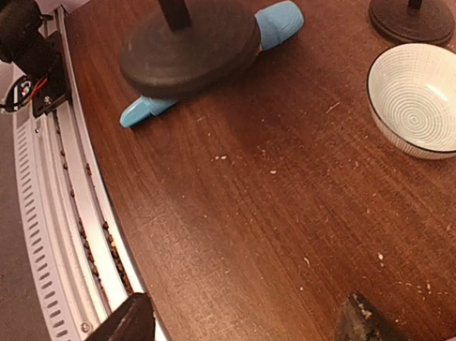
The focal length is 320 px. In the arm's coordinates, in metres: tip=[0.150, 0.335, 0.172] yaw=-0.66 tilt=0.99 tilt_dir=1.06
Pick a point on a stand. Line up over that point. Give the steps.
Stand: pixel (406, 15)
Going straight down, the gripper lands at: (288, 312)
Offset right in the image ≈ 0.172 m
Offset up in the image ≈ 0.288 m
Image right, in the arm's axes = (cos(yaw), sin(yaw)) = (cos(-0.66), sin(-0.66)) = (0.790, -0.613)
Image up, in the arm's axes = (-sin(yaw), cos(yaw)) = (0.613, 0.790)
Move = offset right · image right + offset up · image up = 0.172 · (0.790, -0.613) + 0.288 · (0.613, 0.790) = (0.312, 0.122) m
New position = tip + move = (0.150, 0.335) + (0.312, 0.122) = (0.462, 0.457) m
Length of the move = √(0.312² + 0.122²) = 0.335 m
Already lined up (within 0.02 m)? 0.335 ≥ 0.02, so no
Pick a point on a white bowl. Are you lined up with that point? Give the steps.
White bowl: pixel (429, 98)
Going straight down, the gripper lands at: (288, 312)
Offset right in the image ≈ 0.152 m
Offset up in the image ≈ 0.169 m
Image right, in the arm's axes = (cos(yaw), sin(yaw)) = (cos(-0.66), sin(-0.66)) = (0.790, -0.613)
Image up, in the arm's axes = (-sin(yaw), cos(yaw)) = (0.613, 0.790)
Move = offset right · image right + offset up · image up = 0.152 · (0.790, -0.613) + 0.169 · (0.613, 0.790) = (0.224, 0.040) m
New position = tip + move = (0.150, 0.335) + (0.224, 0.040) = (0.374, 0.375) m
Length of the move = √(0.224² + 0.040²) = 0.228 m
Lined up (within 0.02 m)? 0.228 ≥ 0.02, so no
